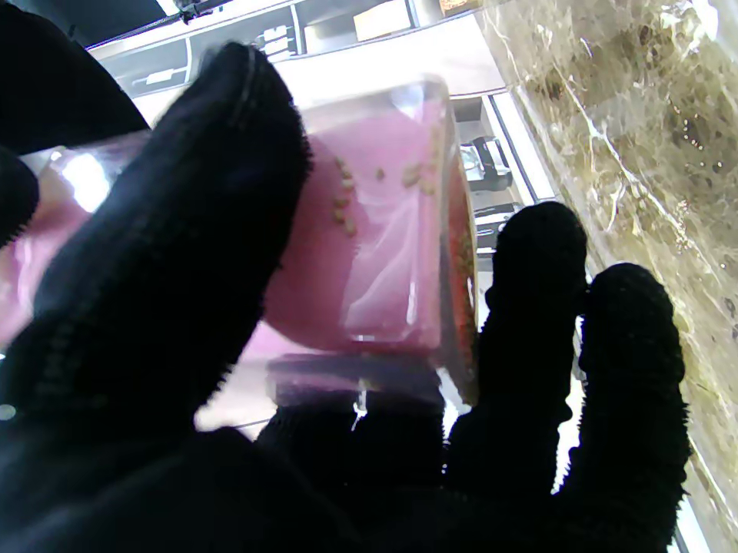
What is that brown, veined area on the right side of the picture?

It is a polished, marble-like stone surface.

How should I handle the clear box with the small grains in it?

Gently, keeping it level.

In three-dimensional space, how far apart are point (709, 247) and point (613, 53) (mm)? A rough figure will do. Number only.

158

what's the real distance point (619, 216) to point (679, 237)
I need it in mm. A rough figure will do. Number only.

83

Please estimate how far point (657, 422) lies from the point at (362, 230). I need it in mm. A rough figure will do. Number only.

76

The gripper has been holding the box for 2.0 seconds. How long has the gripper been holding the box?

It has been holding the box for 2.0 seconds.

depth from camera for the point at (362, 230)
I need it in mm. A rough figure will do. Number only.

80

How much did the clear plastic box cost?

Can't tell from the photo.

